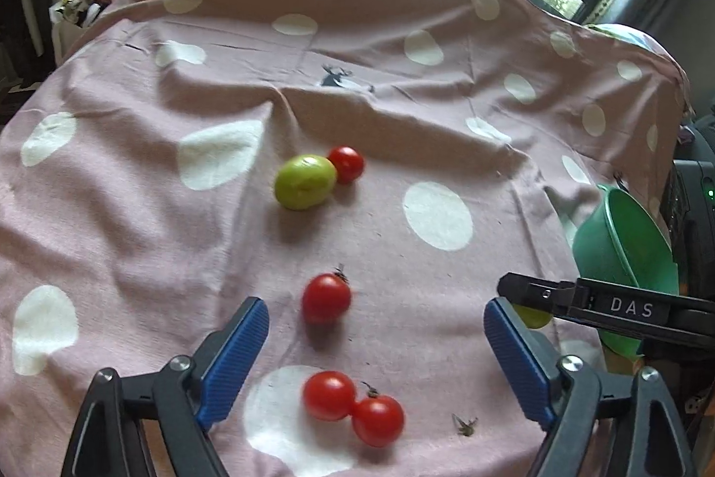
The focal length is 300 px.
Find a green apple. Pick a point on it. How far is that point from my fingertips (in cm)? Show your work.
Where the fingertips would meet: at (379, 298), depth ~ 13.1 cm
Green apple: at (306, 178), depth ~ 19.0 cm
Ahead = object depth - fingertip depth = 19.0 - 13.1 = 5.9 cm
Right of the fingertips ~ -4.7 cm
Down from the fingertips ~ -6.1 cm
Distance = sqrt(ahead**2 + right**2 + down**2) = sqrt(5.9**2 + (-4.7)**2 + (-6.1)**2) = 9.7 cm
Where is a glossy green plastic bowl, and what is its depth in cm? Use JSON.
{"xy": [619, 245], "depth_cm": 20.5}
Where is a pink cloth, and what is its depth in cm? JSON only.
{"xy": [133, 218], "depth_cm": 14.6}
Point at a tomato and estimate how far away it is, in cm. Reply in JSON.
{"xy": [328, 392], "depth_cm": 12.7}
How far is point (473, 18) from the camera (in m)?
0.44
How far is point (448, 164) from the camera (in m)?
0.29
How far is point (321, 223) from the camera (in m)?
0.21
